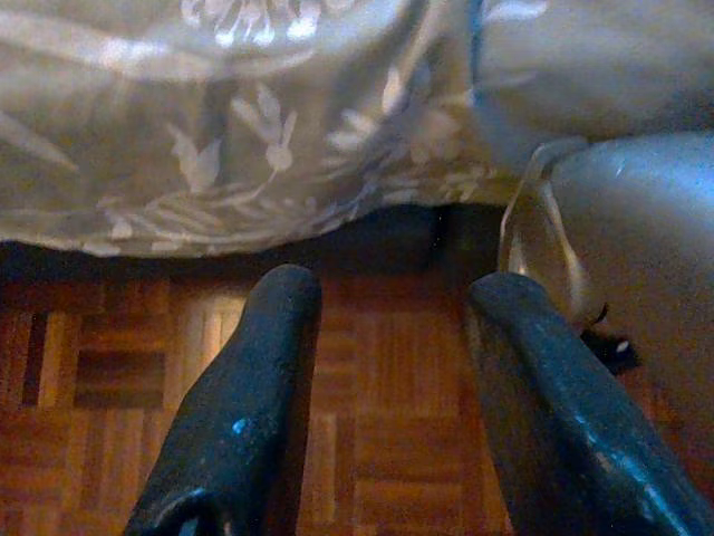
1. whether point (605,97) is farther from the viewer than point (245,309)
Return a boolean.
true
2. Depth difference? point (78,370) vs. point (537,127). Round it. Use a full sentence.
The difference in camera distance, point (78,370) minus point (537,127), is 54 cm.
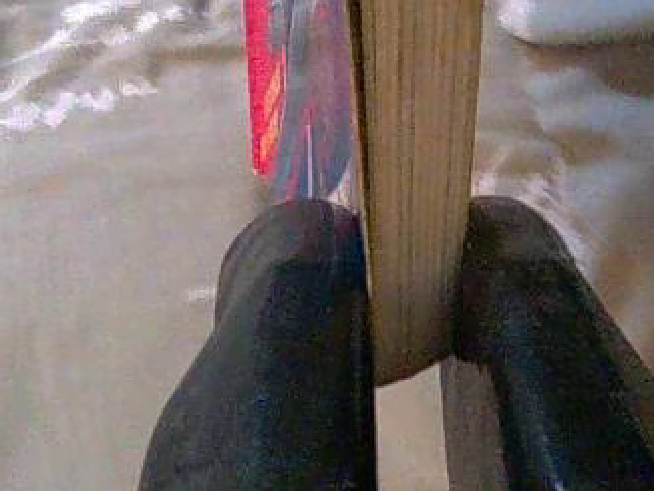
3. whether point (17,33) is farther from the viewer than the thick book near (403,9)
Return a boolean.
true
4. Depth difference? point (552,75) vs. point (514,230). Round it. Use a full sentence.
The difference in camera distance, point (552,75) minus point (514,230), is 18 cm.
